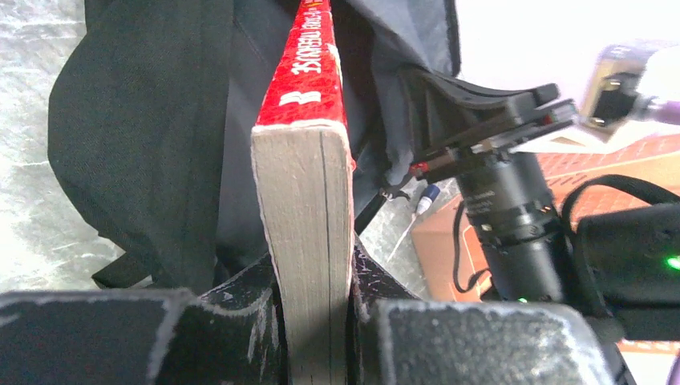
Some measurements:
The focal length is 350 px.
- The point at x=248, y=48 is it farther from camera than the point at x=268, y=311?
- Yes.
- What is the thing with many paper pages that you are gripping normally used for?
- Reading
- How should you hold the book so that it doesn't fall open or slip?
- Firmly, squeezing both covers together
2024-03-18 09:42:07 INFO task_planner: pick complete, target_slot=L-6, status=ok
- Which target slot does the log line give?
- L-6
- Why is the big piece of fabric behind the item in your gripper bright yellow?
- The fabric isn't yellow; it is black or dark grey.
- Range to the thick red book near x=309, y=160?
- 65 mm.
